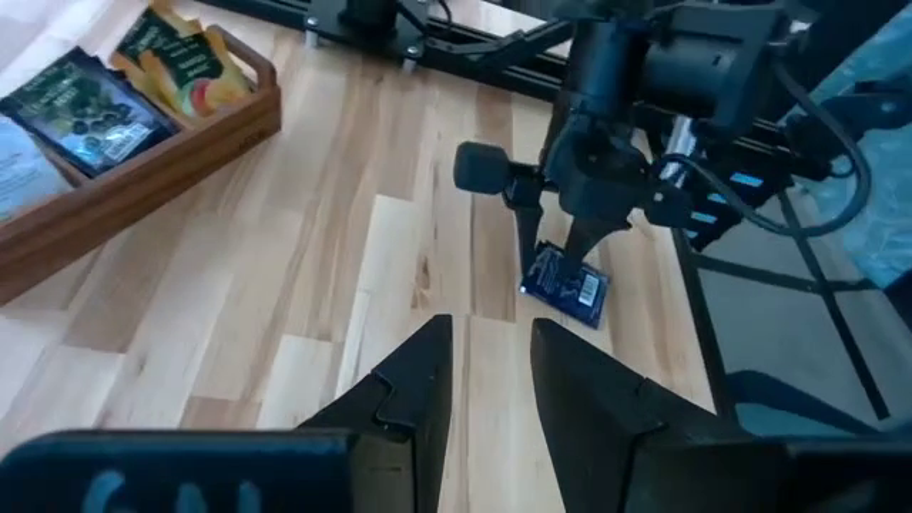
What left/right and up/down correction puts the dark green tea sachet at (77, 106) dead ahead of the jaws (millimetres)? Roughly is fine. Slide 267 mm to the left and 48 mm up.
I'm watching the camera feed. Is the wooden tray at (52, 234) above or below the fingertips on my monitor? The wooden tray at (52, 234) appears above the fingertips in the image.
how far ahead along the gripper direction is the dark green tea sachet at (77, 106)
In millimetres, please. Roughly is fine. Estimated 225 mm.
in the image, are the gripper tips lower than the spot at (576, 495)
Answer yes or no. No.
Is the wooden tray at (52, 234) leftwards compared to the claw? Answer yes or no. Yes
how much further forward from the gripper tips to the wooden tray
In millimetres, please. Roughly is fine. Approx. 177 mm.
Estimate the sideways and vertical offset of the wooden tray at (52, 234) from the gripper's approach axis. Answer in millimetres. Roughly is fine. In the tool frame, pointing the fingers straight at the wooden tray at (52, 234) calls for a shift of 266 mm to the left and 27 mm down.
